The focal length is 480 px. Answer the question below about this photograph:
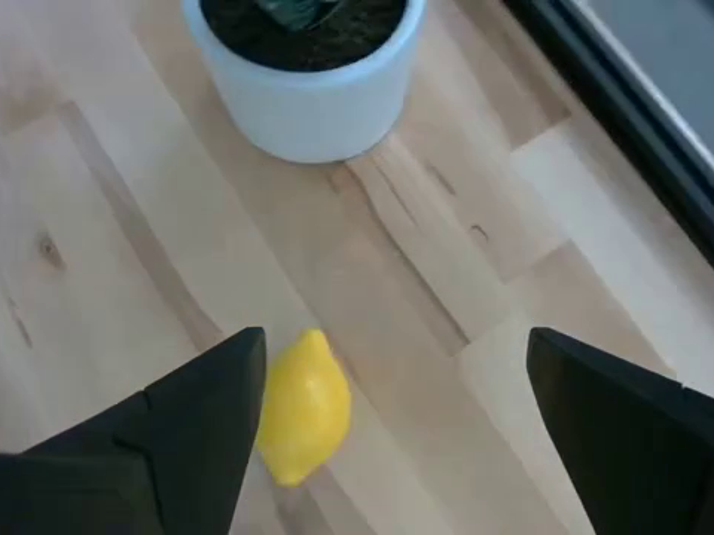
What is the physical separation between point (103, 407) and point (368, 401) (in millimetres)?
125

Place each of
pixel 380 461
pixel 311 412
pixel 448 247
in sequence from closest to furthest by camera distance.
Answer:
pixel 311 412 < pixel 380 461 < pixel 448 247

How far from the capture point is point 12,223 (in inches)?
9.66

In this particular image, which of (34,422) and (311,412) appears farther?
(34,422)

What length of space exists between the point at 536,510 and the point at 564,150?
18.2 centimetres

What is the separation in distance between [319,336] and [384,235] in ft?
0.220

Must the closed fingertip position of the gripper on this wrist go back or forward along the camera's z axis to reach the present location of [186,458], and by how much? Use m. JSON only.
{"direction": "back", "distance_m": 0.041}

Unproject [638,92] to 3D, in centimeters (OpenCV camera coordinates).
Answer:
(14.8, -9.2, 24.9)

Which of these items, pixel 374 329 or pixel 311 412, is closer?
pixel 311 412

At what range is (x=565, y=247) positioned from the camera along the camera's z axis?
0.810 feet

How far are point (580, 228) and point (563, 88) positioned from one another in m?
0.081

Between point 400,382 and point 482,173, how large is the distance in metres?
0.117

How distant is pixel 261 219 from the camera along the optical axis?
248mm

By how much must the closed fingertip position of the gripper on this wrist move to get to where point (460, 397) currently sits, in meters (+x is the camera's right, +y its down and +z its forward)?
(0.037, 0.044, 0.122)

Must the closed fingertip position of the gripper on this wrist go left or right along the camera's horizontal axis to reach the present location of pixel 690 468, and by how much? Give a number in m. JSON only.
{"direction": "right", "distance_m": 0.031}

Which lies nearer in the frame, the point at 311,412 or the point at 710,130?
the point at 311,412

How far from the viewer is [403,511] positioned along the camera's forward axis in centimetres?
22.1

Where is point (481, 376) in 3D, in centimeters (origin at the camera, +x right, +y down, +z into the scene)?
(6.0, 5.3, 23.4)

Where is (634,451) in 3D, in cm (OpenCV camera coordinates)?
(4.2, 2.8, 7.2)

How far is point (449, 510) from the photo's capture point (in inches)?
8.72

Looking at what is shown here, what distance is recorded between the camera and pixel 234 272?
242mm

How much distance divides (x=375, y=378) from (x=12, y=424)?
0.560ft

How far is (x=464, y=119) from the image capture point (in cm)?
26.0

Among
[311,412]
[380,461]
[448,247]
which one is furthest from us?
[448,247]

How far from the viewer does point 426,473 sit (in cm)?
22.5

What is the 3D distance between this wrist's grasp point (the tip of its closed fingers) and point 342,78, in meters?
0.119

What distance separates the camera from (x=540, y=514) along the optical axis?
0.222 meters
